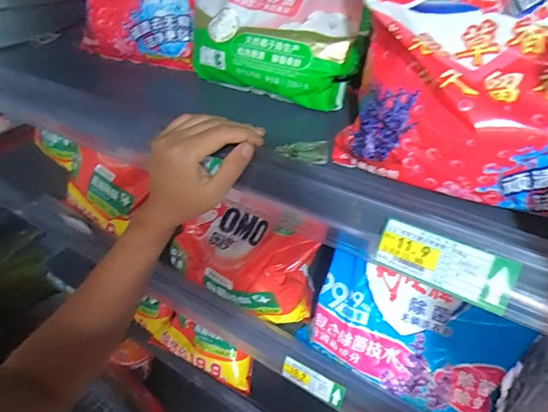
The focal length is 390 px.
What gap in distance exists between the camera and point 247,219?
574 mm

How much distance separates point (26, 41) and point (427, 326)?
0.76 m

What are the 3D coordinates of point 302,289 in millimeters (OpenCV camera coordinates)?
(42, 122, 565)

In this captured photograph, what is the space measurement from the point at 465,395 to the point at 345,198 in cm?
28.2

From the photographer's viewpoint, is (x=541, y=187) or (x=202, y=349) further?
(x=202, y=349)

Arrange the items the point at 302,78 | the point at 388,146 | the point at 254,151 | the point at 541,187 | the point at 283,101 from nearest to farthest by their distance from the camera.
the point at 541,187 < the point at 388,146 < the point at 254,151 < the point at 302,78 < the point at 283,101

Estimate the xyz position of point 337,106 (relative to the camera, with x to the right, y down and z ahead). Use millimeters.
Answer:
(72, -112, 434)

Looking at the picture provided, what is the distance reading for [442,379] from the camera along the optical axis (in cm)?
44.1

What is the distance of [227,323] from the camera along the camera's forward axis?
1.983 feet

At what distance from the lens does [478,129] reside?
25.9 centimetres

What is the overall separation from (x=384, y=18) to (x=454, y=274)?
0.20 meters

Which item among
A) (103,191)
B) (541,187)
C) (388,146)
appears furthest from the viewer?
(103,191)

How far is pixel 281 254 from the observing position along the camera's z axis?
532 mm

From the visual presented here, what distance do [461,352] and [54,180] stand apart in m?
0.83

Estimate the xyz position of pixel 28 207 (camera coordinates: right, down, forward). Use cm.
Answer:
(-53.4, 0.2, 84.1)

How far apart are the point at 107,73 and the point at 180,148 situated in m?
0.38

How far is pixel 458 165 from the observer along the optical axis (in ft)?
0.92

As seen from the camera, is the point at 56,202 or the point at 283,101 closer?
the point at 283,101

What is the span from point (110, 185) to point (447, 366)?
1.980ft

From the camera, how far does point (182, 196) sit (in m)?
0.36

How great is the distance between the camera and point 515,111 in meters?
0.25

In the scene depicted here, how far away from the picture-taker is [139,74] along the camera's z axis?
1.952 feet

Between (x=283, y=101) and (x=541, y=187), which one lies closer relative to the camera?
(x=541, y=187)
